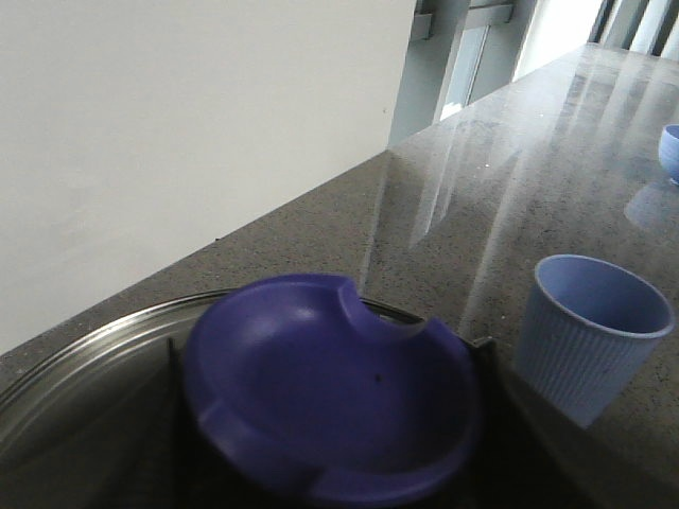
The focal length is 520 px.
Operator: Need to know the nearer one: the surface at <76, 233> or the blue lid located at <328, 393>.
[A] the surface at <76, 233>
[B] the blue lid located at <328, 393>
Robot: B
Operator: Depth ordering question: the surface at <27, 137> in front of the surface at <524, 260> relative to the camera?
[A] Yes
[B] No
Robot: A
Operator: What's the distance from my viewpoint to the surface at <98, 313>?
[A] 38.3 cm
[B] 67.5 cm
Robot: A
Operator: Determine whether the surface at <368, 286> is located at a distance greater than 100 cm from the camera.
[A] No
[B] Yes
Robot: A
Operator: What's the depth to the surface at <244, 455>?
[A] 61.7 cm
[B] 9.0 cm
[C] 32.5 cm
[D] 17.1 cm
Robot: B
Operator: Find the depth of the surface at <66, 269>.
[A] 36.3 cm
[B] 55.4 cm
Robot: A
